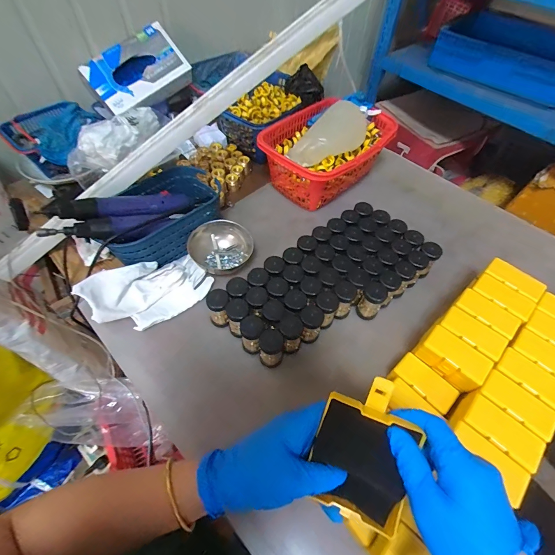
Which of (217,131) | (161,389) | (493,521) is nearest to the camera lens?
(493,521)

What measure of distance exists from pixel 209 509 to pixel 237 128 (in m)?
0.712

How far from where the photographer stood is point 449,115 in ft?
4.676

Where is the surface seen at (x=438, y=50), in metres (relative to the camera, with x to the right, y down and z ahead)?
(0.599, -0.842, 1.135)

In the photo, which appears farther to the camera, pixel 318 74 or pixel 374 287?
pixel 318 74

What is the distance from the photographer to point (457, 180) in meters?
1.592

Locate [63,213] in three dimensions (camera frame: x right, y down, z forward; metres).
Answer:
(-0.336, -0.100, 0.479)

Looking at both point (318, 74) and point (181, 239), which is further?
point (318, 74)

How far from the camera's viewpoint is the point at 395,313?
0.532 metres

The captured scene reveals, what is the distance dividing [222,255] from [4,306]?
1.420 feet

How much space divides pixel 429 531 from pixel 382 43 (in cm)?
152.8

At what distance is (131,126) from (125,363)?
50.3cm

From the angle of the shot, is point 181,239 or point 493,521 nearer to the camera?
point 493,521

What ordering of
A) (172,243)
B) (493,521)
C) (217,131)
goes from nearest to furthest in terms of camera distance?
(493,521) < (172,243) < (217,131)

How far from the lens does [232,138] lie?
0.747 meters

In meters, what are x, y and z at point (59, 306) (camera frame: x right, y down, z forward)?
(-0.412, 0.054, 0.578)

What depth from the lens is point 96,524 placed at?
0.264m

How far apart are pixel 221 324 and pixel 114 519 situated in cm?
27.0

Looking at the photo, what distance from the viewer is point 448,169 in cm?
155.6

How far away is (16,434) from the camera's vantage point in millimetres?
706

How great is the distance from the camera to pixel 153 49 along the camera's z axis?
2.407 ft

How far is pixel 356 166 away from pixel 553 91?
3.301ft

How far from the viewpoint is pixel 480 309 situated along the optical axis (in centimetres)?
44.1
